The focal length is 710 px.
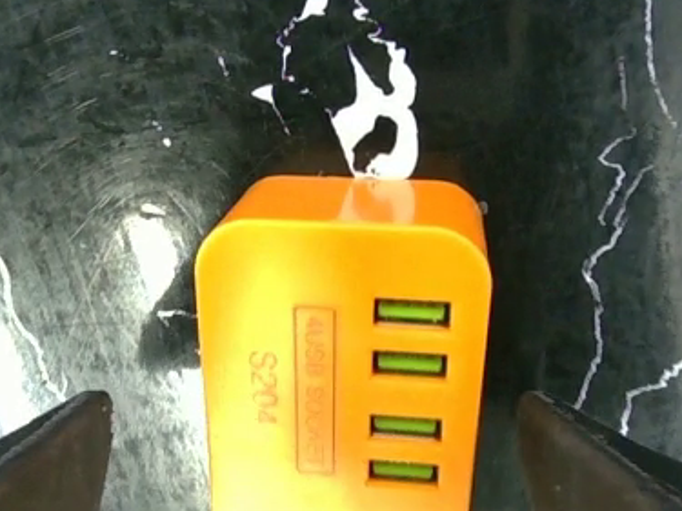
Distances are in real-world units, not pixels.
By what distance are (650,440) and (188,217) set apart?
0.359 ft

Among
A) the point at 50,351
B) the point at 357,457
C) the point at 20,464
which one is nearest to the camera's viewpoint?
the point at 20,464

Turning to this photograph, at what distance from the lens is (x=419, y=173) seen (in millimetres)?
140

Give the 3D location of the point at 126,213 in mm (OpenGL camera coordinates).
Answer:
(-45, 9, -149)

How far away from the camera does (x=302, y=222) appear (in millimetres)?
113

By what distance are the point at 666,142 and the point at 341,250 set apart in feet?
0.22

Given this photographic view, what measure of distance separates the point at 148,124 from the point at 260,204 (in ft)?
0.12

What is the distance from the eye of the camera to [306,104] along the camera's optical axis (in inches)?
5.44

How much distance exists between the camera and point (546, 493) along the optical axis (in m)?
0.13

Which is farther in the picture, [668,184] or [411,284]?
[668,184]

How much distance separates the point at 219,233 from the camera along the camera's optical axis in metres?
0.11

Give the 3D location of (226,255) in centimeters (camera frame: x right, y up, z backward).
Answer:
(-1.8, 0.0, -11.5)

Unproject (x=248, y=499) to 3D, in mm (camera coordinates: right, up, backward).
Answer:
(-17, -45, -128)

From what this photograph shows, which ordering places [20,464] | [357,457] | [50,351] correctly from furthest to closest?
[50,351]
[357,457]
[20,464]

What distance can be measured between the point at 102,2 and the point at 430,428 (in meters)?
0.10

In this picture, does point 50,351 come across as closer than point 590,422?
No

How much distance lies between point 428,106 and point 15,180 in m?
0.09

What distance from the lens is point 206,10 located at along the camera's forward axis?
0.14 meters

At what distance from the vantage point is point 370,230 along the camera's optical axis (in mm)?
111

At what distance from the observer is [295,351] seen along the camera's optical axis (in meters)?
0.12

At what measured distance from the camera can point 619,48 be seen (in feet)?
0.42

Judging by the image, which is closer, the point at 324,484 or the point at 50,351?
the point at 324,484

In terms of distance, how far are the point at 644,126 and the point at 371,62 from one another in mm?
51
